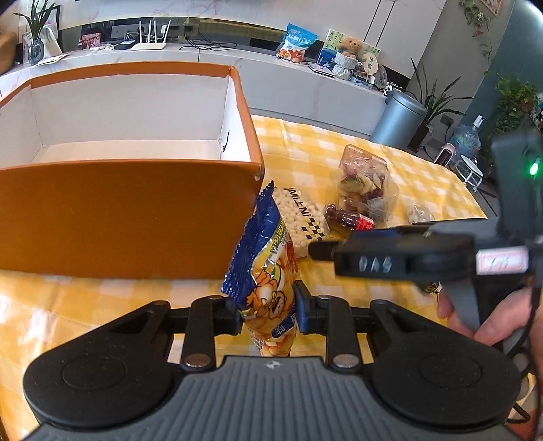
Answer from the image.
If you measured from the camera, would pixel (x=434, y=251) or pixel (x=116, y=370) be closer? -> pixel (x=116, y=370)
Which one is more in the foreground, pixel (x=116, y=78) or pixel (x=79, y=292)? -> pixel (x=79, y=292)
If I'm looking through this camera, how far away is pixel (x=432, y=208)? -> 386mm
Does pixel (x=233, y=318) or pixel (x=203, y=165) sit farther from the camera? -> pixel (x=203, y=165)
Please estimate how far pixel (x=116, y=78) lies from pixel (x=116, y=370). -> 318mm
